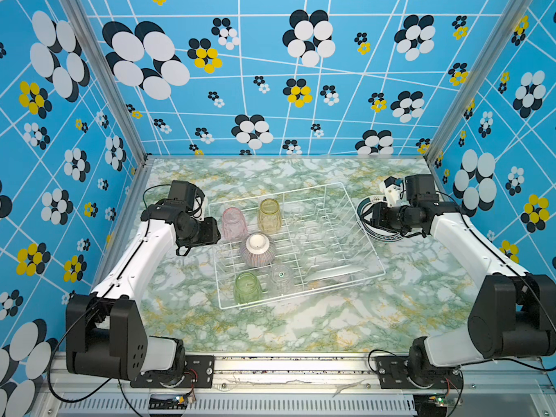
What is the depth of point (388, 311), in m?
0.848
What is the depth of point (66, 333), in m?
0.418
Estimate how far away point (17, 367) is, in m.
0.671
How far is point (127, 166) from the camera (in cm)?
117.9
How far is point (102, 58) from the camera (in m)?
0.934
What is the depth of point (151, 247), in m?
0.523
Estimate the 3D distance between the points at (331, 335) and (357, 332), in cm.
7.3
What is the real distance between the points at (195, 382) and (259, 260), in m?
0.335
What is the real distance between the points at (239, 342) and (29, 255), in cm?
54.8
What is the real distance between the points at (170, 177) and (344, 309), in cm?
77.1
